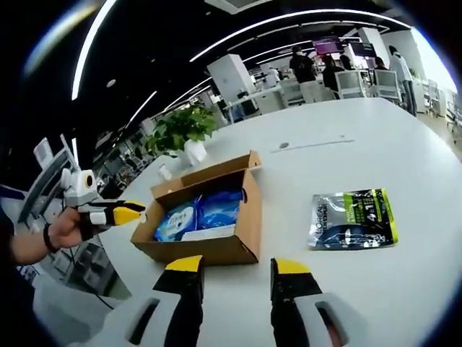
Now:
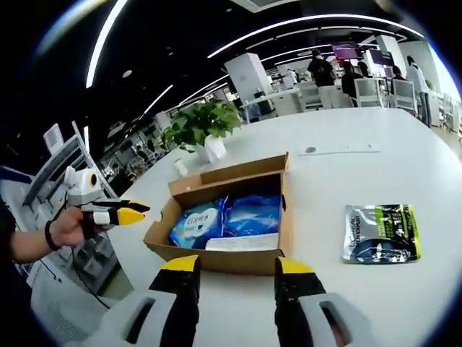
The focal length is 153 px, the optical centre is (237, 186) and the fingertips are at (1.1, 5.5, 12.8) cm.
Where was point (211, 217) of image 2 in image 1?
[188, 214]
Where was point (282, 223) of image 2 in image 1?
[240, 213]
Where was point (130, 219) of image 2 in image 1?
[126, 218]
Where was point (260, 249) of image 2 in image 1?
[221, 236]
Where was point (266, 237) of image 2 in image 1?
[231, 227]
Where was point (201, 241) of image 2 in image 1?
[179, 236]
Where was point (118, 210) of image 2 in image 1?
[114, 210]
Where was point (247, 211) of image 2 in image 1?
[218, 206]
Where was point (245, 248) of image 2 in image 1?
[212, 237]
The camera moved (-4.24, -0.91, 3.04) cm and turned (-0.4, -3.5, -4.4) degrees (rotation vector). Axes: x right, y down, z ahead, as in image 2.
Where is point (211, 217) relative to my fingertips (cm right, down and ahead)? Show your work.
In image 1: (188, 214)
Lens distortion: too large to triangulate
Depth by eye ≈ 31.5 cm
Right of the camera = (x - centre x) · depth / focal length = (211 - 237) · 31.5 / 153 = -5.4 cm
Down from the camera = (y - centre y) · depth / focal length = (217 - 186) · 31.5 / 153 = 6.4 cm
From the fingertips = (right, down, depth) - fingertips = (-5.4, 6.4, 31.5) - (1.1, 5.5, 12.8) = (-6.5, 0.9, 18.7) cm
Between the fingers? no
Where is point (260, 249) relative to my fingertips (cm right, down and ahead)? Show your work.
In image 1: (221, 236)
Lens distortion: too large to triangulate
Depth by eye ≈ 18.7 cm
Right of the camera ≈ 3.0 cm
Down from the camera ≈ 8.2 cm
From the fingertips = (right, down, depth) - fingertips = (3.0, 8.2, 18.7) - (1.1, 5.5, 12.8) = (1.9, 2.7, 5.9) cm
Between the fingers? no
